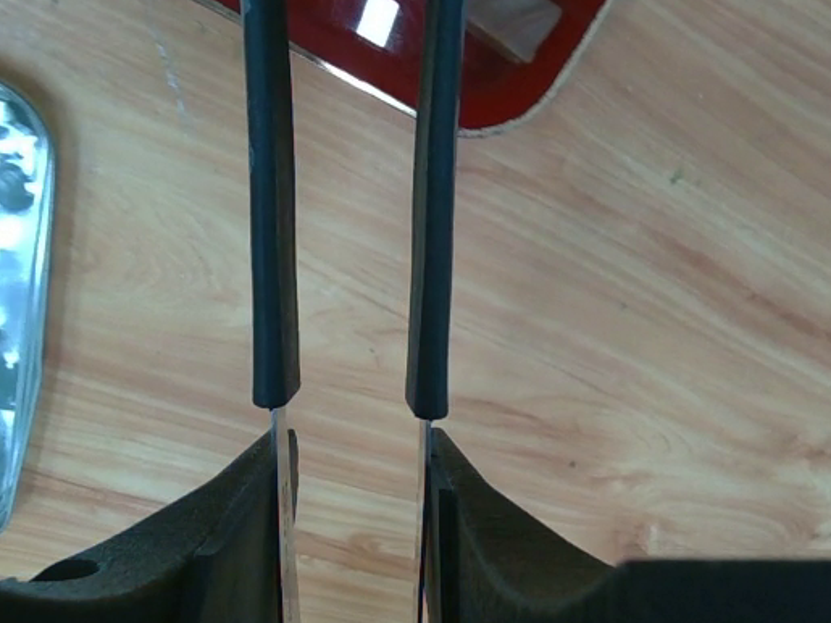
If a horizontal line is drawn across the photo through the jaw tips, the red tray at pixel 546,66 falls above it.
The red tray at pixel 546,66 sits 210 millimeters from the camera.
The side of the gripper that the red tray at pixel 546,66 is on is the right.
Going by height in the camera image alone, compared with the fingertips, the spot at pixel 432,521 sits lower.
